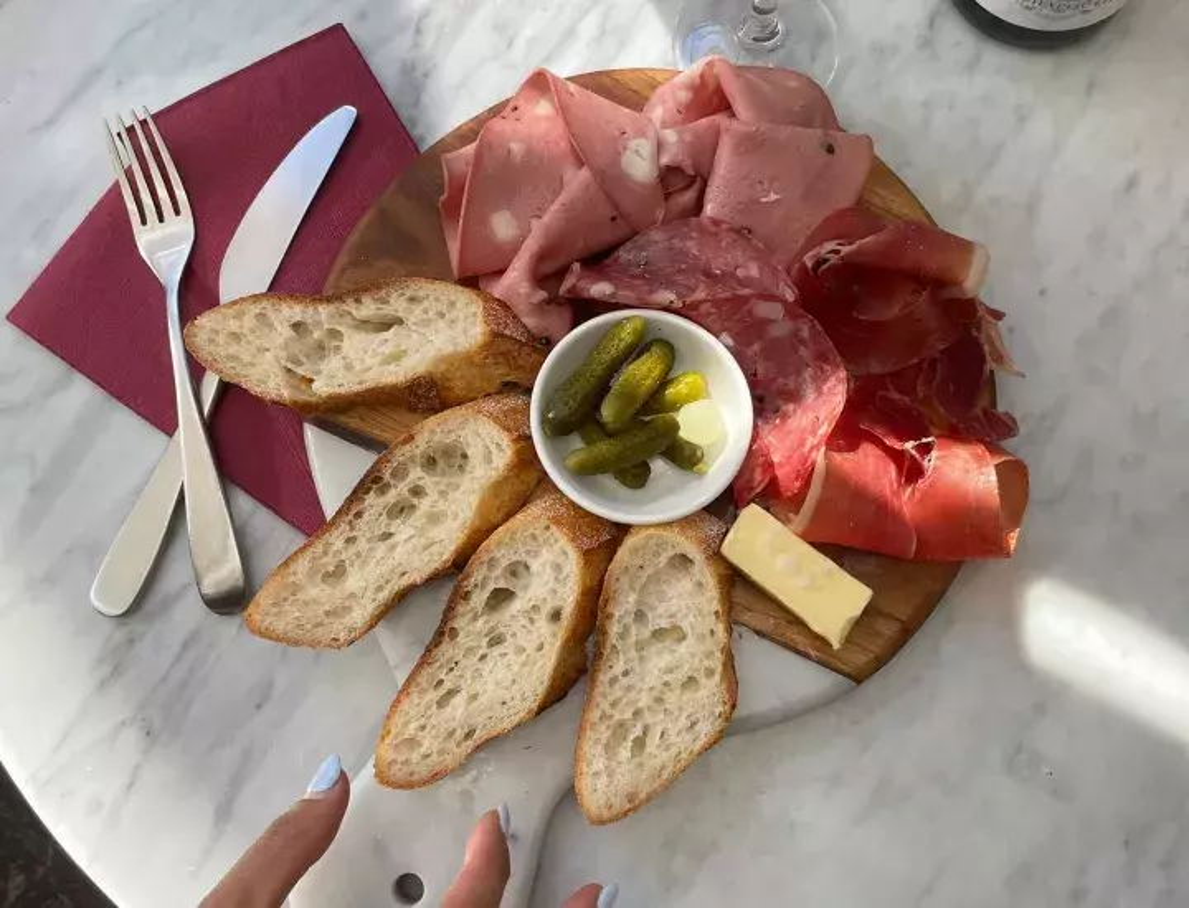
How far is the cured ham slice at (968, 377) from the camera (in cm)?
34.9
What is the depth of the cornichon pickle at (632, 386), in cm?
33.2
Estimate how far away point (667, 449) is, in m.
0.34
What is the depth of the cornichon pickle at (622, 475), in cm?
33.7
